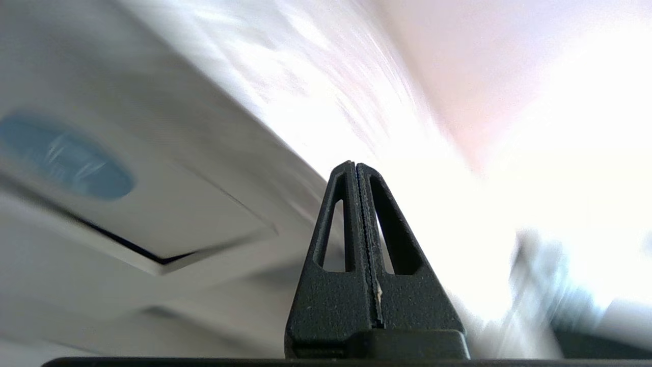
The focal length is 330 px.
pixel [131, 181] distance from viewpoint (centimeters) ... 26.6
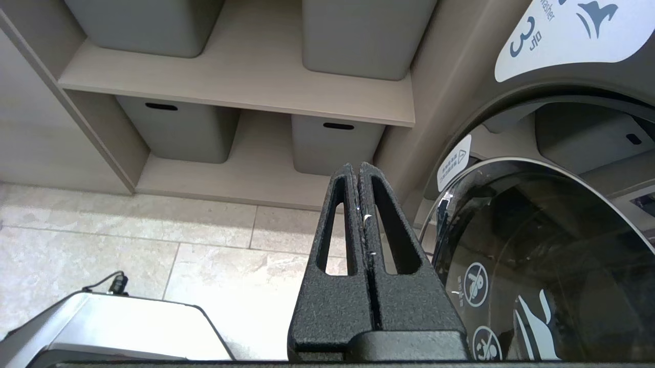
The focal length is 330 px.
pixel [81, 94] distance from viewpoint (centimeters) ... 70.2
